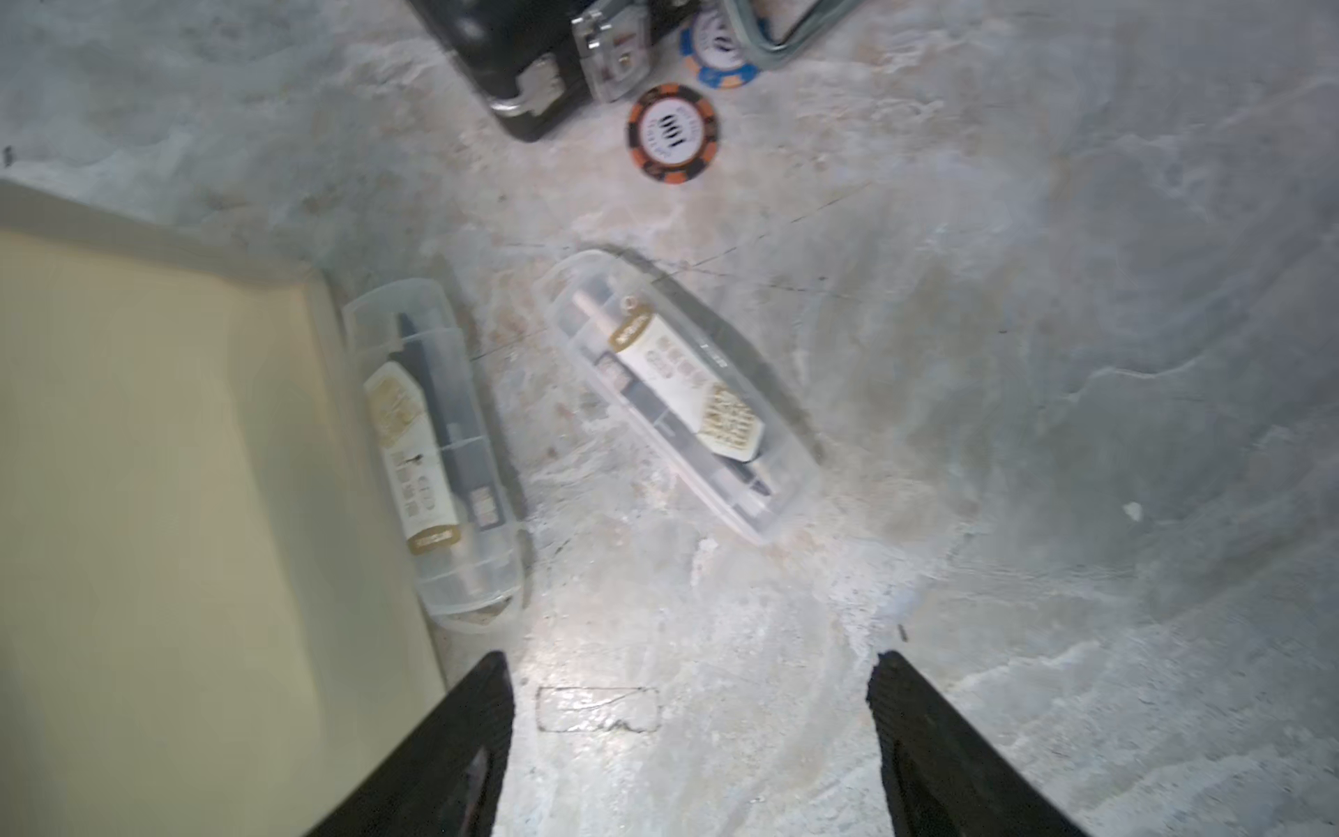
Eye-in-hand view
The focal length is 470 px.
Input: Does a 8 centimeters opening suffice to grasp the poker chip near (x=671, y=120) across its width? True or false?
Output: True
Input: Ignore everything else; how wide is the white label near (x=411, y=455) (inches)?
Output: My estimate is 0.9 inches.
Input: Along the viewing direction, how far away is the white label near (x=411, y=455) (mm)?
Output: Somewhere near 189 millimeters.
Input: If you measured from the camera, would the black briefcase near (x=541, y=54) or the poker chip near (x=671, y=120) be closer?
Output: I'd say the black briefcase.
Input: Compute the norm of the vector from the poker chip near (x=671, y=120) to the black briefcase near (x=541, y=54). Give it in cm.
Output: I get 6.6 centimeters.
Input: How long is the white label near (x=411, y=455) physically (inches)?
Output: Around 2.9 inches, longest side.
